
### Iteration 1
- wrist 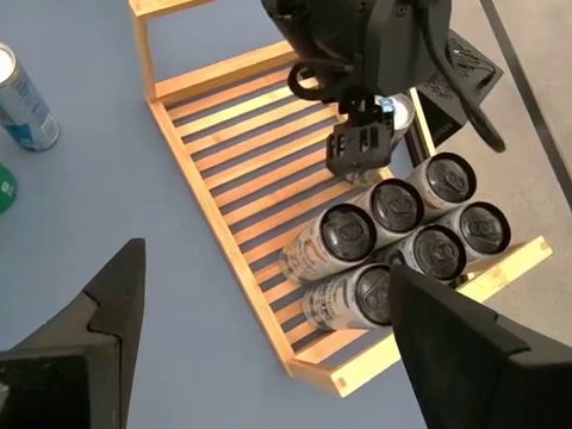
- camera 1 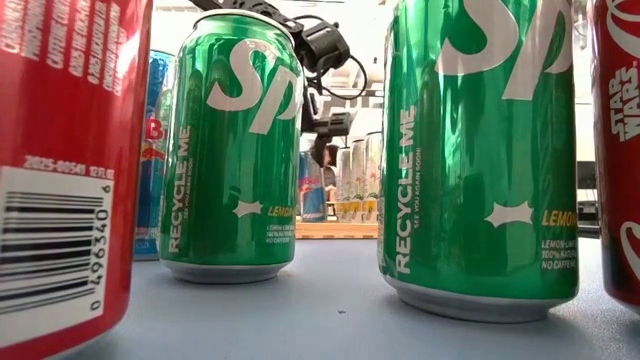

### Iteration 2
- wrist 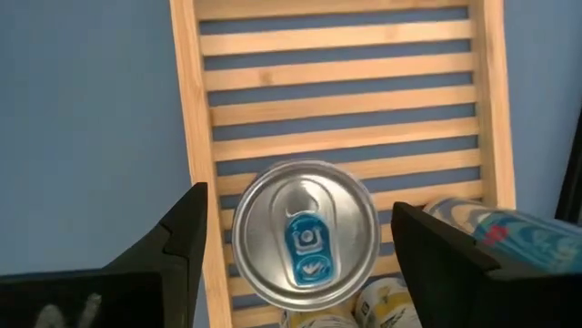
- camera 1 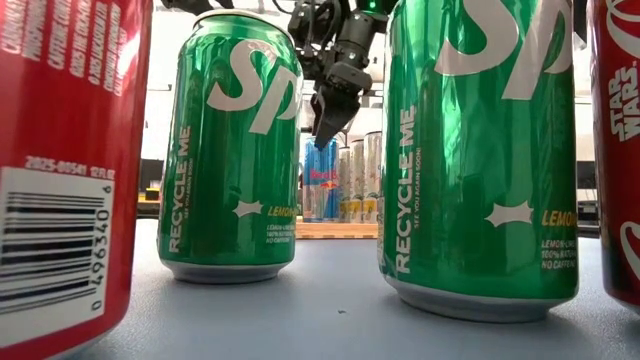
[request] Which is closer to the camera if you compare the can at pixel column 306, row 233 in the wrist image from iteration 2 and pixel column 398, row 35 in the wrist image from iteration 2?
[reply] The can at pixel column 306, row 233 in the wrist image from iteration 2.
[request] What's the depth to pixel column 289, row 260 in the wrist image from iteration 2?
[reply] Approximately 10.3 cm.
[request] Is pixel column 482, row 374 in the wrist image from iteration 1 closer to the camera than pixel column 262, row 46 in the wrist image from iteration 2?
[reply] Yes.
